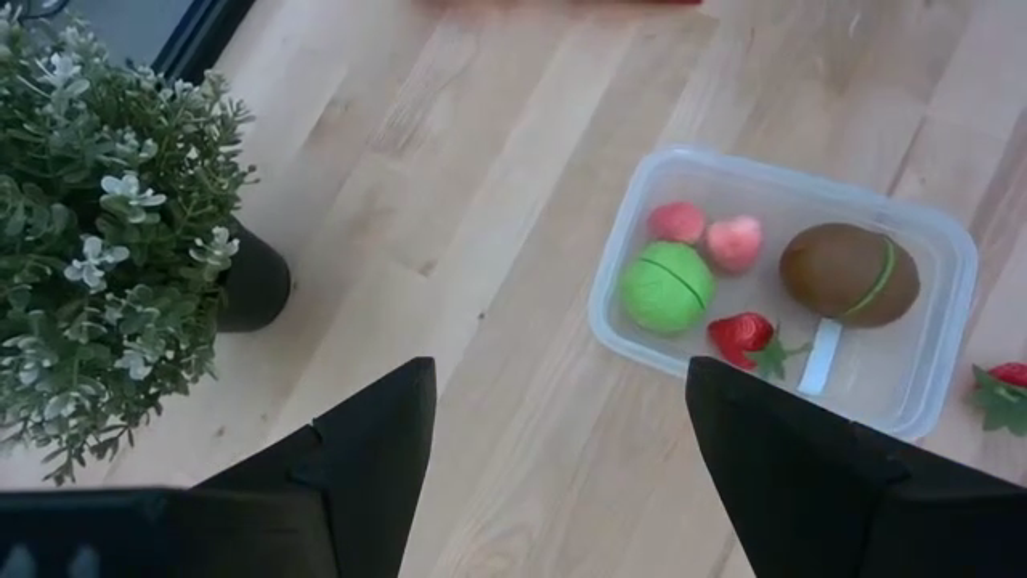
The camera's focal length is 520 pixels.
The small strawberry at pixel (742, 336) is how far from the green ball at pixel (666, 288) in centimetres? Digits only. -> 4.9
The green ball — how wide is it in reality in centimetres? Digits only. -> 5.2
Guess how far the green ball is from the lens. (in centimetres) Digits only. -> 28.4
